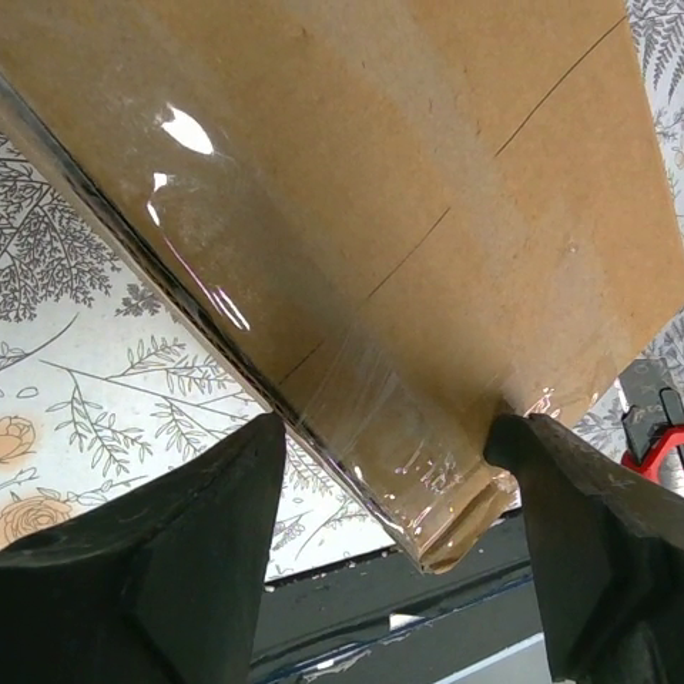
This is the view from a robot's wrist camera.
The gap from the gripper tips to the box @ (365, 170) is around 2.5 inches.
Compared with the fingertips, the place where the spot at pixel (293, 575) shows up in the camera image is lower.
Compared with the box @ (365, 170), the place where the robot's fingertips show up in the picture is lower.
